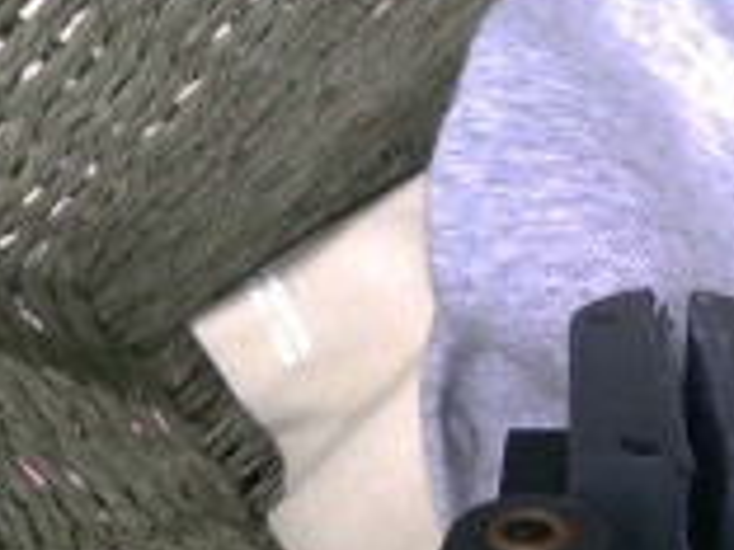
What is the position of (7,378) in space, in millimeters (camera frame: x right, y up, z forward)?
(-63, -19, 202)

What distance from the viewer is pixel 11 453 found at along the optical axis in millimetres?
185

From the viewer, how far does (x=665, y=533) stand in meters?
0.081

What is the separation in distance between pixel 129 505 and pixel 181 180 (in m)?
0.085

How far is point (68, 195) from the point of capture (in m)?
0.229

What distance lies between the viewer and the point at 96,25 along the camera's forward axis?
196mm

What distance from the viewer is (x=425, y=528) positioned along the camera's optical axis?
0.635 feet

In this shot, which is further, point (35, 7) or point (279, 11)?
point (279, 11)

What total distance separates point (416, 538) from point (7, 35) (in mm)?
110

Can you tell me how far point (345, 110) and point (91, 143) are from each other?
5.5cm

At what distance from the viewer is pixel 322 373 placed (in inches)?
8.74

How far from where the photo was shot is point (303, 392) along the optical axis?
0.730 feet

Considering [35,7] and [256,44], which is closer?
[35,7]

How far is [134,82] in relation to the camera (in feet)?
0.703

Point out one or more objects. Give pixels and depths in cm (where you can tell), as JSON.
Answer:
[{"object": "grey sock", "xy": [689, 119]}, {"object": "cream sock", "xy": [331, 420], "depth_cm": 21.9}]

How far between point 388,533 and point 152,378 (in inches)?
3.12

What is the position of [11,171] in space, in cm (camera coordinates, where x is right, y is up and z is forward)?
(-6.3, 1.8, 21.1)
